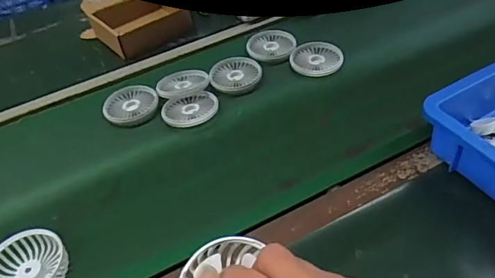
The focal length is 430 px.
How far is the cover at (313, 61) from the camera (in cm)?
75.4
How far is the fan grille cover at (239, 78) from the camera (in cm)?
73.6
